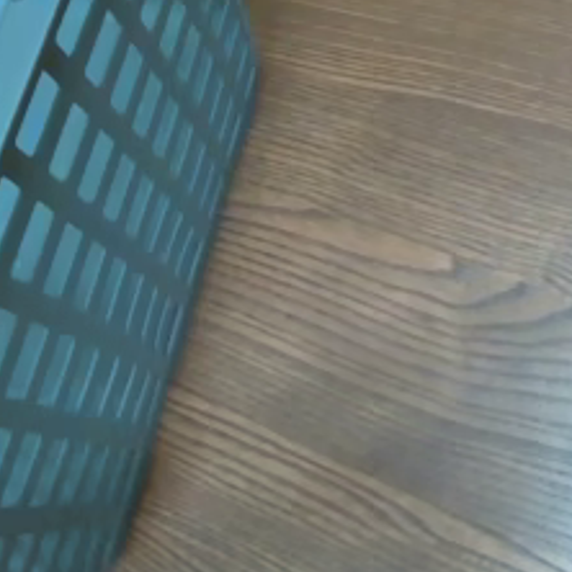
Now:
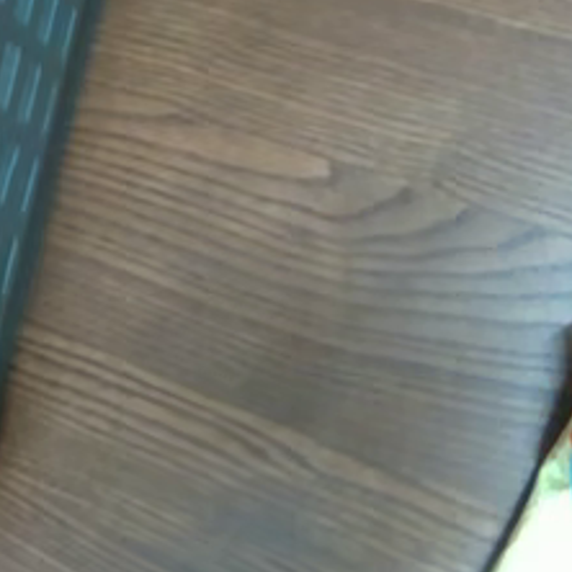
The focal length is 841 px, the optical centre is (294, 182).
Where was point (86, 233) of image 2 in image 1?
[232, 309]
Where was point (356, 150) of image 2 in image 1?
[476, 248]
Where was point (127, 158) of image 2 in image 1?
[271, 245]
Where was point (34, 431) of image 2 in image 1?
[177, 485]
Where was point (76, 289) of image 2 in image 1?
[220, 359]
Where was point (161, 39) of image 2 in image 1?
[304, 145]
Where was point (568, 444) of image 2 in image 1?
out of view
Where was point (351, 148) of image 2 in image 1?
[472, 245]
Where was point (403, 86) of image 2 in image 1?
[519, 193]
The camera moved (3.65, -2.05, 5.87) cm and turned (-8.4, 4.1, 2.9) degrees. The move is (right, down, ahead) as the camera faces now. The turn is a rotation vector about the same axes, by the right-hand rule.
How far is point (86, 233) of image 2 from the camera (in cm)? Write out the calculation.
In image 1: (232, 309)
Lens distortion: small
With the camera's turn undone = (232, 309) rotated by (8.4, -4.1, -2.9) degrees = (175, 190)
Parallax in x = 175 − 86 = 89 px
Pixels from centre = 175 − 294 = -119 px
Depth = (focal length × move right − pixels from centre × move ahead) / parallax = (841 × 3.65 − (-119) × 5.87) / 89 = (3069.65 − (-698.53)) / 89 = 3768.18 / 89 = 42.3 cm
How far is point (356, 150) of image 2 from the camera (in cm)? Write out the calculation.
In image 1: (476, 248)
Lens distortion: small
With the camera's turn undone = (476, 248) rotated by (8.4, -4.1, -2.9) degrees = (414, 117)
Parallax in x = 414 − 356 = 58 px
Pixels from centre = 414 − 294 = 120 px
Depth = (focal length × move right − pixels from centre × move ahead) / parallax = (841 × 3.65 − 120 × 5.87) / 58 = (3069.65 − 704.4) / 58 = 2365.25 / 58 = 40.8 cm
